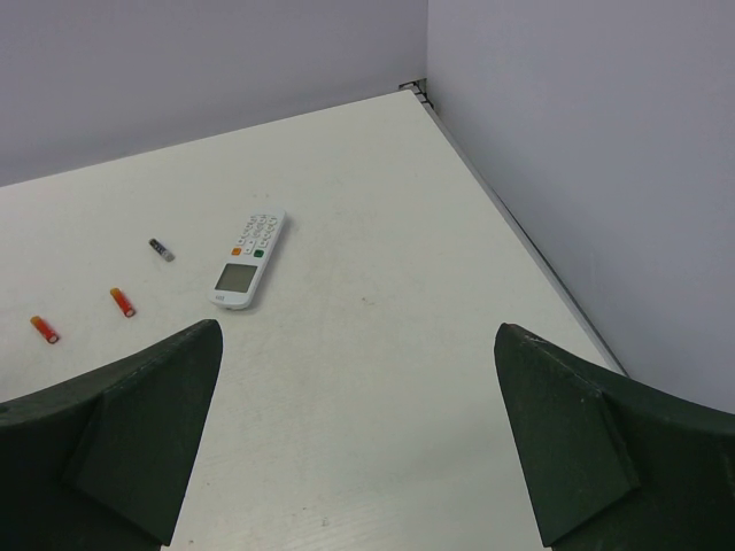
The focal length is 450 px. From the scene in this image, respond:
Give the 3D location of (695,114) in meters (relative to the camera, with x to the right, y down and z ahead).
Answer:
(0.215, -0.104, 0.290)

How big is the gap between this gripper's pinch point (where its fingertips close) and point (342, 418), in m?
0.261

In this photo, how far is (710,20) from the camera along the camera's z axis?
0.267 metres

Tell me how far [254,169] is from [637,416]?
60.1 centimetres

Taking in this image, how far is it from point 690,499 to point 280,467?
0.349 metres

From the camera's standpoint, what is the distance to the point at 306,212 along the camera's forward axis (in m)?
0.553

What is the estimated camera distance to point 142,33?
592mm

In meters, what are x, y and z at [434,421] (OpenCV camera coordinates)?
(0.059, 0.125, 0.380)

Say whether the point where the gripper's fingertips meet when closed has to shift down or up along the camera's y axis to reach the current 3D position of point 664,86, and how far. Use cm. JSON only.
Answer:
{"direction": "up", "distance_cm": 14.8}

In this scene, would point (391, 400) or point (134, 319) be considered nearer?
point (391, 400)

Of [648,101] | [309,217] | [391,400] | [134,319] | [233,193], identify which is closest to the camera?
[648,101]

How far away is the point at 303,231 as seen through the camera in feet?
1.750

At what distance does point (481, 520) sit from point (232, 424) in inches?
8.54

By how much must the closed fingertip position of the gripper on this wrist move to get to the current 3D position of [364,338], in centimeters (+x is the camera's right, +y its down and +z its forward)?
(0.3, 4.3, 28.8)

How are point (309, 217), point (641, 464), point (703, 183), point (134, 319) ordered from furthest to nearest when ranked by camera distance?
point (309, 217) > point (134, 319) > point (703, 183) > point (641, 464)

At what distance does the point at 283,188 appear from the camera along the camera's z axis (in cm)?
58.5

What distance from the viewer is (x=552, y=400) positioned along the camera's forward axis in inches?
4.08

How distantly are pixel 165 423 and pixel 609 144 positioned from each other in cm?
39.3

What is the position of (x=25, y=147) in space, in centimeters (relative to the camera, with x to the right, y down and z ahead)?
(-50.6, -18.9, 66.7)

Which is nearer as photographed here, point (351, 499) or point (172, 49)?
point (351, 499)

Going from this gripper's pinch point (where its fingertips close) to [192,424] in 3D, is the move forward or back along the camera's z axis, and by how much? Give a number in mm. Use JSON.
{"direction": "back", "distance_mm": 26}

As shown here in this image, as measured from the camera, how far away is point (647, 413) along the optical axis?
0.073m

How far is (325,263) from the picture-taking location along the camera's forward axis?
0.500 meters

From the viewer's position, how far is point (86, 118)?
658mm

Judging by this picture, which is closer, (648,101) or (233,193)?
(648,101)

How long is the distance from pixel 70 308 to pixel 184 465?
0.461 metres

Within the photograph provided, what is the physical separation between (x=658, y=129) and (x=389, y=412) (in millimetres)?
301
